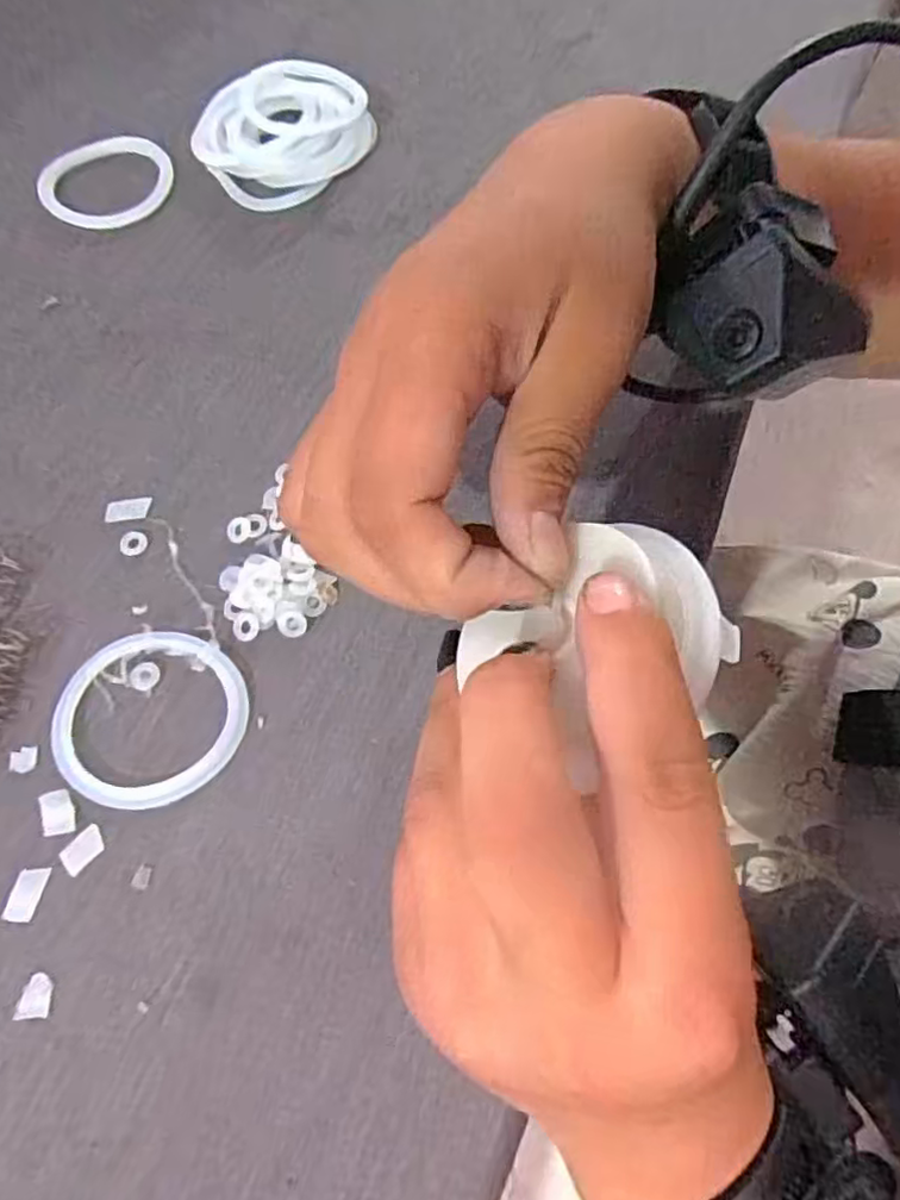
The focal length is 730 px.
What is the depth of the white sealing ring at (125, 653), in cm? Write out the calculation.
Edges: (51, 720), (249, 720)
Real size ≈ 6.1 cm
Size in the image = 249 - 51 = 198 px
Distance = focal length * real size / size in the image = 730 * 6.1 / 198 = 22.5 cm
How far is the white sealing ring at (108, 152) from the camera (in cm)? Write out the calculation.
Edges: (42, 206), (172, 162)
Real size ≈ 6.1 cm
Size in the image = sqrt((172 - 42)^2 + (206 - 162)^2) = 137 px
Distance = focal length * real size / size in the image = 730 * 6.1 / 137 = 32.5 cm
